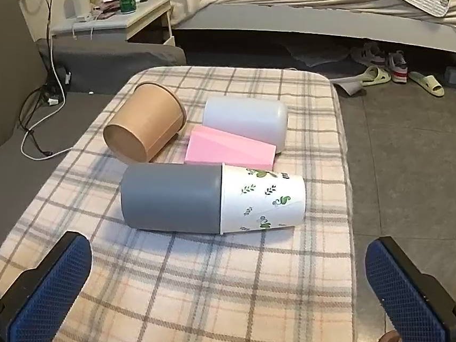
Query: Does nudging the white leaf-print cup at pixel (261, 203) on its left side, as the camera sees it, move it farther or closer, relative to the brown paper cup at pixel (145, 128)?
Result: Farther.
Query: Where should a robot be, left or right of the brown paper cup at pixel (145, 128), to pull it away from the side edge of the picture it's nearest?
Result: Right.
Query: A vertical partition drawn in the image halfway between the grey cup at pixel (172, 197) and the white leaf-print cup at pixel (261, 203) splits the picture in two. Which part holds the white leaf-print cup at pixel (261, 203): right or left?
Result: Right.
